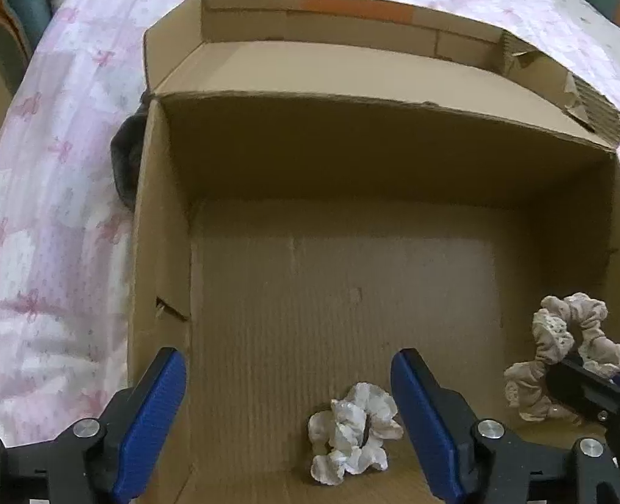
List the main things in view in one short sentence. An open cardboard box, two pale scrunchies, a pink and white patterned fabric, and black and blue gripper fingers are in view.
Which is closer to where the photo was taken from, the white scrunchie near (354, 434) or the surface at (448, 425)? the surface at (448, 425)
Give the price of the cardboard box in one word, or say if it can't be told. Unknown
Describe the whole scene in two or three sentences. An open cardboard box sits on a pale fabric with a pink pattern. One off-white scrunchie lies near the bottom of the box, and a beige one is at the right beside a dark gripper part. Two blue-padded gripper fingers reach in from the bottom edge of the photo.
